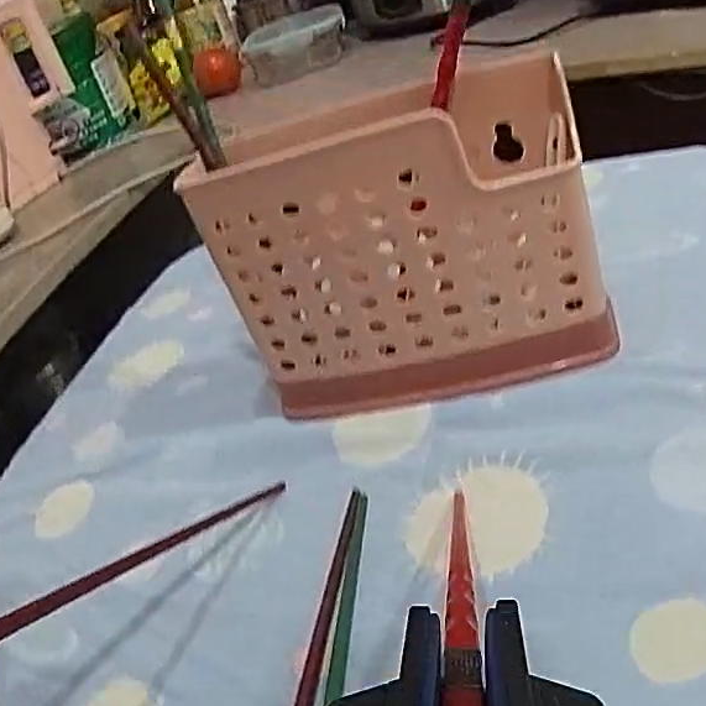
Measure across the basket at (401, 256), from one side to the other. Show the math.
Physical size ≈ 16.1 cm
Opposite edges: (360, 96), (439, 397)
Apparent size = √((439 − 360)² + (397 − 96)²) = 311 px
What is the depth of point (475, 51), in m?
0.814
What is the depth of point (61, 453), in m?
0.459
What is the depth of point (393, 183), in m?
0.319
